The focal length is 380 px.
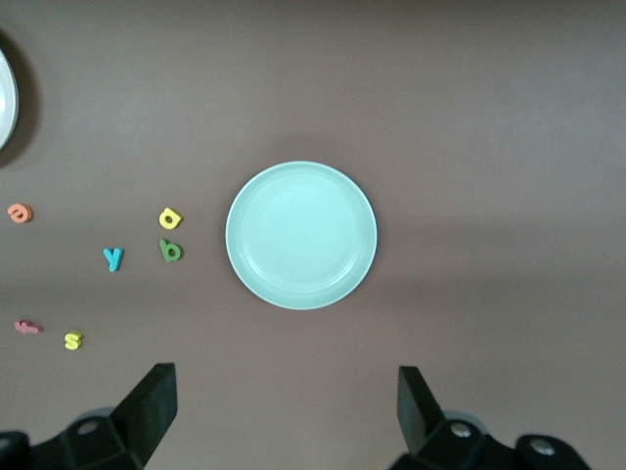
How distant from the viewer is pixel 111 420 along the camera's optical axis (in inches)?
4.48

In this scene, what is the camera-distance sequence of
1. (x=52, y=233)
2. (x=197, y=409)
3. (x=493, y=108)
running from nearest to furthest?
(x=493, y=108), (x=52, y=233), (x=197, y=409)

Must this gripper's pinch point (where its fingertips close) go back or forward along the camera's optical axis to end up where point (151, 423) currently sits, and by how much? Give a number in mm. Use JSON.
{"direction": "back", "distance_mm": 38}

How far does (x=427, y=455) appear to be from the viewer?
0.093 metres

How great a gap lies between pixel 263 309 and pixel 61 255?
297mm

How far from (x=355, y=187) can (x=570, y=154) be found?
0.294 meters

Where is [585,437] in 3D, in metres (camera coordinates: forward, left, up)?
(0.583, -0.419, -0.311)

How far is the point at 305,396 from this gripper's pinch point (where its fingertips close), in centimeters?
44.7

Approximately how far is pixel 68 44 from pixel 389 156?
1.429 feet

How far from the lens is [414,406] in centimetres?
12.2

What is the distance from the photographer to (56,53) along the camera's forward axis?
1.573 ft

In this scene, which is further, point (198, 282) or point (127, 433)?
point (198, 282)

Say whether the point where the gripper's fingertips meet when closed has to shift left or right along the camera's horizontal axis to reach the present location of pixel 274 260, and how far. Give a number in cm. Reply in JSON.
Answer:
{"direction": "left", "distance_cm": 4.6}

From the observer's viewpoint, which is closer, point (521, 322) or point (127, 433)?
point (127, 433)

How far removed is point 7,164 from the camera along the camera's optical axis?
0.507 m

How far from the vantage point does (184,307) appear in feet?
1.792

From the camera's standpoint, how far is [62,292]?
0.543 meters

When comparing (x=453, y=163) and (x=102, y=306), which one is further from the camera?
(x=102, y=306)

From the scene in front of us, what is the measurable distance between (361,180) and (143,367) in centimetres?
42.4

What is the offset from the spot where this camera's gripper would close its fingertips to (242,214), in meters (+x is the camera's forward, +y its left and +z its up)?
(0.339, 0.087, 0.088)

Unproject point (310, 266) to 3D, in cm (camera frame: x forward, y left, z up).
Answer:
(52.7, 0.7, -4.2)

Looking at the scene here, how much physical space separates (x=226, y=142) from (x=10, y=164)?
0.296m

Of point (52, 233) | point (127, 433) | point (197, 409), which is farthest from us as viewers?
point (197, 409)

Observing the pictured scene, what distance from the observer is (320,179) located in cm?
49.8

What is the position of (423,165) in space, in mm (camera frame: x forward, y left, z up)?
(505, -144, 94)

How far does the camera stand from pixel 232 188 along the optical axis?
1.680 ft

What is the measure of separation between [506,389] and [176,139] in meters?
0.598
